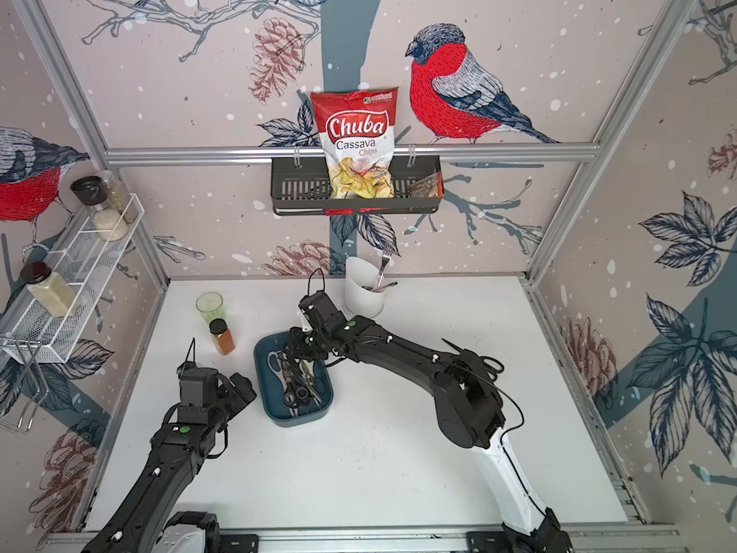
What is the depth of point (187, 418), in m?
0.65
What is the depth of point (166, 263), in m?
1.23
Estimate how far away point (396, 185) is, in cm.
95.3
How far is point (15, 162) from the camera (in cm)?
72.2
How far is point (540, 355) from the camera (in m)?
1.05
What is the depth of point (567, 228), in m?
1.10
